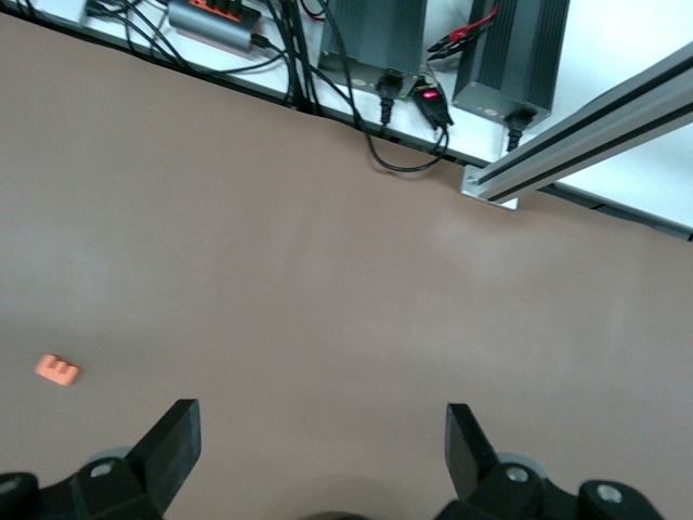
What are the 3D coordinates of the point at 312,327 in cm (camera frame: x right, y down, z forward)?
(-4.3, 7.2, 48.2)

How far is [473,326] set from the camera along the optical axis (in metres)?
0.527

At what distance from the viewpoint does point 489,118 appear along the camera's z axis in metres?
0.571

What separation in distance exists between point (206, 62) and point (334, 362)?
0.387m

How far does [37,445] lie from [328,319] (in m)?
0.314

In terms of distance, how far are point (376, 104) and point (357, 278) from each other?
0.745 ft

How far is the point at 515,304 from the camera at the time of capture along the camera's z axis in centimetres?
54.5

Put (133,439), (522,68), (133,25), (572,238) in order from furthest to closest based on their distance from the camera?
(572,238) > (522,68) > (133,25) > (133,439)

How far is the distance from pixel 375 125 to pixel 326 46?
0.111 meters

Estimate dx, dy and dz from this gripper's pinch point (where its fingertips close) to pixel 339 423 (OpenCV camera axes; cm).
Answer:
(-0.1, 11.7, 31.1)

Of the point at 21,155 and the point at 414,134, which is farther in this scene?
the point at 414,134

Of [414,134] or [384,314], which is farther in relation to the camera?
[414,134]

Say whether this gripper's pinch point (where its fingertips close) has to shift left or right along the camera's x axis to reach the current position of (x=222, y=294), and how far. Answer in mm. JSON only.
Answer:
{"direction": "left", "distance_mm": 131}

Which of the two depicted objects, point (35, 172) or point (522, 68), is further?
point (522, 68)

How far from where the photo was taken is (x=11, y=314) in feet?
1.365

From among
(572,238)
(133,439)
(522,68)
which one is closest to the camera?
(133,439)

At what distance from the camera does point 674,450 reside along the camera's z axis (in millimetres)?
572

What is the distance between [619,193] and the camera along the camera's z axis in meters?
0.608

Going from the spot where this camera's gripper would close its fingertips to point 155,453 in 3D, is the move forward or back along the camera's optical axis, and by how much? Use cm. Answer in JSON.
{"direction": "back", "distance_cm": 4.8}

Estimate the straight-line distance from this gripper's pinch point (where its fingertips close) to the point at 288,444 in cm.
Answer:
33.1

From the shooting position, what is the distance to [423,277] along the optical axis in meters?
0.520

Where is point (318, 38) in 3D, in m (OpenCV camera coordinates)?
(-0.039, -0.286, 0.527)

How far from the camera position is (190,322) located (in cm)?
45.3

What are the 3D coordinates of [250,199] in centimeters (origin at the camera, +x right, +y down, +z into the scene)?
(-11.4, -7.5, 48.4)

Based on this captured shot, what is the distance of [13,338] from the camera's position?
414 mm

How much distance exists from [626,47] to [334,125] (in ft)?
1.596

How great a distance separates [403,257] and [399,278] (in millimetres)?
28
